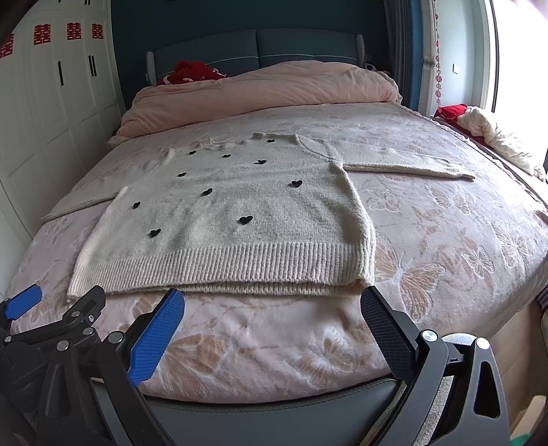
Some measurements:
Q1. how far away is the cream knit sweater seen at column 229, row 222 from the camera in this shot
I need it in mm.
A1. ~314 mm

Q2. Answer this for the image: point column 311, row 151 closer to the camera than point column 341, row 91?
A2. yep

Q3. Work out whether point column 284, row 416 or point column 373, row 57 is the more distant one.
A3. point column 373, row 57

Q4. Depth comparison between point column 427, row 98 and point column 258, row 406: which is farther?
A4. point column 427, row 98

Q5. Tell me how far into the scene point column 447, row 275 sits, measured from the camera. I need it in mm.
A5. ~222 mm

